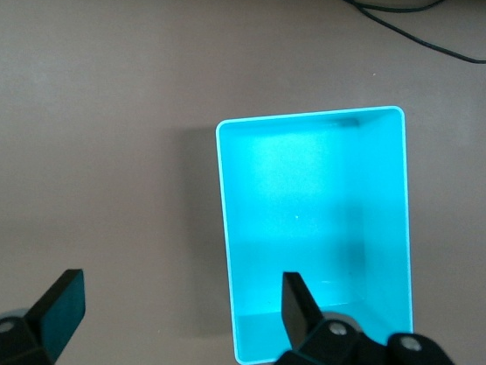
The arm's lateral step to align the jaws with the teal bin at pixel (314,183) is 17.8 cm to the right.
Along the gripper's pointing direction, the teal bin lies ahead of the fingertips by 35.9 cm.
